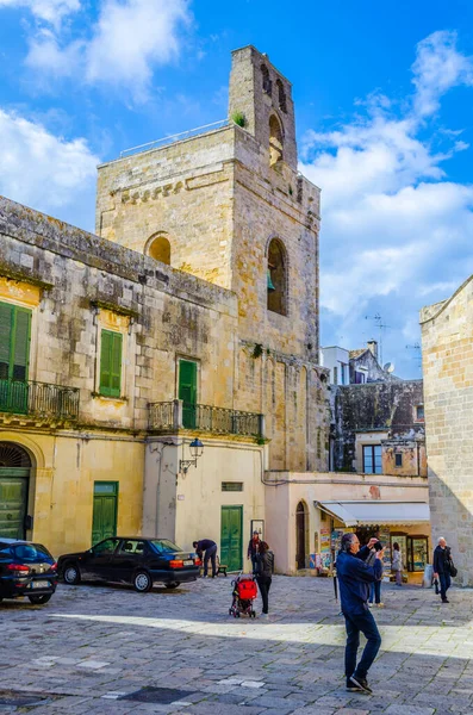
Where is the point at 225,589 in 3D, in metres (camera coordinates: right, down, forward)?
(-0.25, 5.31, 16.47)

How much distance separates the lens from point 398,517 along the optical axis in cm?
2567

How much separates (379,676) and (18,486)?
10871mm

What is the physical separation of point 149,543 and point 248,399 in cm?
1022

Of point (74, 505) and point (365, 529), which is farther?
point (365, 529)

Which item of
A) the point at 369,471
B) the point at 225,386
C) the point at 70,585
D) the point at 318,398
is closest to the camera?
the point at 70,585

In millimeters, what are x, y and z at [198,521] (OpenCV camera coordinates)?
(-1051, 4518, 19828)

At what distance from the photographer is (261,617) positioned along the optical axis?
1258 centimetres

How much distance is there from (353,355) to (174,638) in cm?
3808

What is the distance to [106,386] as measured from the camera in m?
19.4

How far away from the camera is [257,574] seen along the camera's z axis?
41.8ft

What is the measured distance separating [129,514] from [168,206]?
1252cm

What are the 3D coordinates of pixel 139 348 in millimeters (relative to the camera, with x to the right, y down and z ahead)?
(-2758, -255, 20547)

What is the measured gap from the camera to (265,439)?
76.1 ft

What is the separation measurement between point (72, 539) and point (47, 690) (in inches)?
412

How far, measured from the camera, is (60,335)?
18.2 meters

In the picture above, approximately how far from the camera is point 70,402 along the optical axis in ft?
58.8

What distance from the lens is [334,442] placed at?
1443 inches

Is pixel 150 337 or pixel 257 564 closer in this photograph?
pixel 257 564

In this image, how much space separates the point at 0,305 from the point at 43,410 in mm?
2661

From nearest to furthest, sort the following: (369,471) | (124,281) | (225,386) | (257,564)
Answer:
1. (257,564)
2. (124,281)
3. (225,386)
4. (369,471)

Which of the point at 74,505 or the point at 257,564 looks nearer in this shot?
the point at 257,564

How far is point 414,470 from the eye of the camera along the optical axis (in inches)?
1300
